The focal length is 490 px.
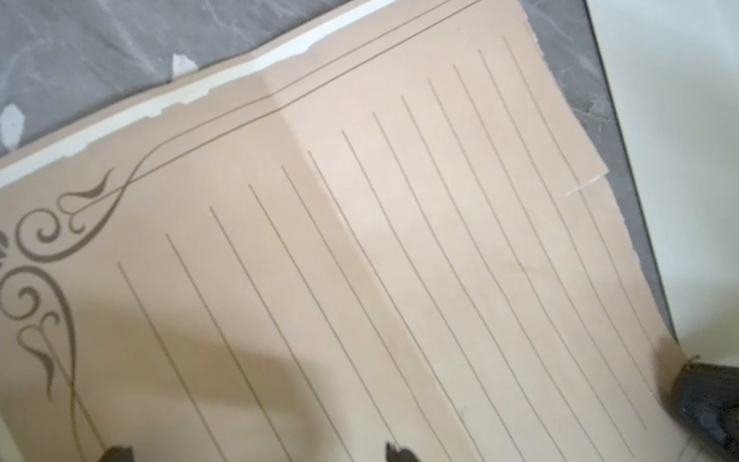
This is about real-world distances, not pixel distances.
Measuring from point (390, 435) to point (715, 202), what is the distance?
192 millimetres

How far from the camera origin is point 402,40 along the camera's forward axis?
16.5 centimetres

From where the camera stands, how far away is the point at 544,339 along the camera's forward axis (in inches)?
6.73

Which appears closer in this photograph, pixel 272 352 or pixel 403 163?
pixel 272 352

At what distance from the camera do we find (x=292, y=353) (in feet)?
0.393

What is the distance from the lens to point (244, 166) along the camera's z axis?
0.123 meters

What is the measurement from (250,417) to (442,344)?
0.058 m

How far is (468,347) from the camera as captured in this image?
0.151 metres

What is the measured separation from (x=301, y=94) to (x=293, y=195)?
29mm

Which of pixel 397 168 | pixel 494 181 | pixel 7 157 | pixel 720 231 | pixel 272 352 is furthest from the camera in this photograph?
pixel 720 231

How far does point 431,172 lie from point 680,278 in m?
0.119

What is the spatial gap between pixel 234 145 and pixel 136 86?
28mm

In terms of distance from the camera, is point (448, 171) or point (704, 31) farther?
point (704, 31)

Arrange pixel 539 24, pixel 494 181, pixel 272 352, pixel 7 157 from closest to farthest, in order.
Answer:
pixel 7 157, pixel 272 352, pixel 494 181, pixel 539 24

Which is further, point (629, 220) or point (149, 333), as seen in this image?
point (629, 220)

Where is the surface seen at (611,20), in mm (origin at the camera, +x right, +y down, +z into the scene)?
(101, -87, 242)

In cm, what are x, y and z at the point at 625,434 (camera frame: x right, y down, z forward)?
(7.6, 5.9, 18.4)

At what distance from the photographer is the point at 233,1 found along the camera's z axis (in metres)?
0.131

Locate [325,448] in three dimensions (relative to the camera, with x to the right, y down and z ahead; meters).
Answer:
(-0.012, 0.048, 0.120)

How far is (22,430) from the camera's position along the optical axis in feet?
0.273

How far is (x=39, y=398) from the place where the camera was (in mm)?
86

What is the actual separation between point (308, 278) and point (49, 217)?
0.209 feet

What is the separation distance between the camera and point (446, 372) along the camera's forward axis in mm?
145
